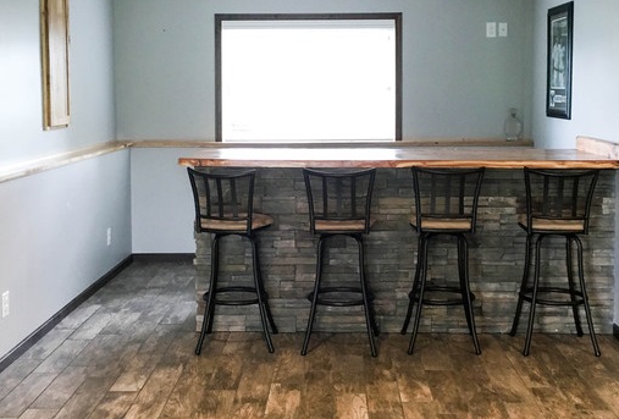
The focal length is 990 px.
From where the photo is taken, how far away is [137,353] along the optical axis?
5248mm

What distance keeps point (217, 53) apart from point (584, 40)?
2.98m

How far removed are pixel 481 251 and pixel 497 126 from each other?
2.44m

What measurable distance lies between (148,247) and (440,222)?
3497 mm

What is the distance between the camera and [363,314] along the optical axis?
18.6 ft

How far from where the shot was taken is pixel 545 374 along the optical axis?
483cm

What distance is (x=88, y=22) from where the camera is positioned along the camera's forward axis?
7.00 meters

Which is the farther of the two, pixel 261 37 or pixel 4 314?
pixel 261 37

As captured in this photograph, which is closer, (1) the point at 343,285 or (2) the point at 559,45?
(1) the point at 343,285

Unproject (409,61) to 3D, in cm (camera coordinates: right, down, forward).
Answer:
(78, -116, 779)

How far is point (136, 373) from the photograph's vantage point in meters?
4.88

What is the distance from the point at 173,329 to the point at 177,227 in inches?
91.1

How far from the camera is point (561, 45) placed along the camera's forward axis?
663 centimetres

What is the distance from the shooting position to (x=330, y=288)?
215 inches

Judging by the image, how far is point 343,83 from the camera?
786 centimetres

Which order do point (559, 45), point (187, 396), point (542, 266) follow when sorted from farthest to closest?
1. point (559, 45)
2. point (542, 266)
3. point (187, 396)

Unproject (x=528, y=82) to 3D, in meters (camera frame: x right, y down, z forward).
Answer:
(1.70, -0.99, 7.73)

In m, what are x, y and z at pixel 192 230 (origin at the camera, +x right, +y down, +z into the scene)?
(-0.95, 0.17, 8.01)

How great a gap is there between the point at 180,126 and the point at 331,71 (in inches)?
50.6

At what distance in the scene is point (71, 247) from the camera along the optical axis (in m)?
6.24

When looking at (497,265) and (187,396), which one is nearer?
(187,396)

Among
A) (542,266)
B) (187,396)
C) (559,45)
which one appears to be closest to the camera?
(187,396)

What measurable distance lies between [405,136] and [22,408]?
4342 millimetres
